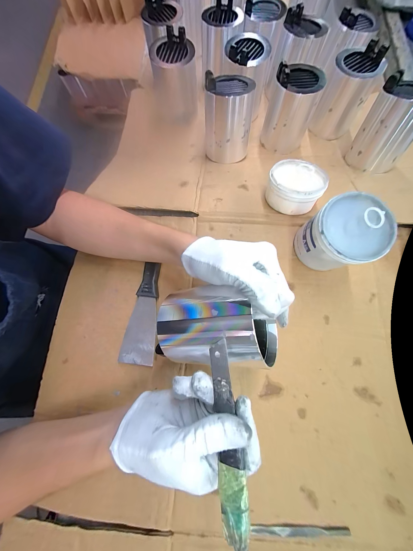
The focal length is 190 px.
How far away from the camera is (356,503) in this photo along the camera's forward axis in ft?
0.725

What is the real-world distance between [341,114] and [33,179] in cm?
56.7

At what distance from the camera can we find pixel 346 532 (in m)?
0.215

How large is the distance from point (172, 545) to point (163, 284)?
1.003 ft

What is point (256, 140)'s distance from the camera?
438 millimetres

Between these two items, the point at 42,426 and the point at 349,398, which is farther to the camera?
the point at 349,398

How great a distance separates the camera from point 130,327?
271 millimetres

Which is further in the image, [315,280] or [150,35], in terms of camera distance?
[150,35]

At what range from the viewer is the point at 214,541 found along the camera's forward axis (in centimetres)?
21.5

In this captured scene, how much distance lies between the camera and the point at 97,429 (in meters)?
0.189

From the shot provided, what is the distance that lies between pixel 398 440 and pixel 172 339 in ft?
1.039

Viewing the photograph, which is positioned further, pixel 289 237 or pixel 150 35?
pixel 150 35

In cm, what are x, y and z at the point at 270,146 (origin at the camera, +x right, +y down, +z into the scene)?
(14.2, -28.6, 41.7)

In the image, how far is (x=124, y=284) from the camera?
0.292m

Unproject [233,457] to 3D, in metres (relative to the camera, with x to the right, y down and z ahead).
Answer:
(0.021, 0.139, 0.144)

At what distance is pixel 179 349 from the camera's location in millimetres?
205

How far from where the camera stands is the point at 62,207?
251mm

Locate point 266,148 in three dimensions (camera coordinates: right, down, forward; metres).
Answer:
(0.135, -0.286, 0.423)

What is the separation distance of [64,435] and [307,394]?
0.950ft

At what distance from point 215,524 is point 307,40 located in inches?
30.28

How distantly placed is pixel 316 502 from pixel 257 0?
88.3 cm
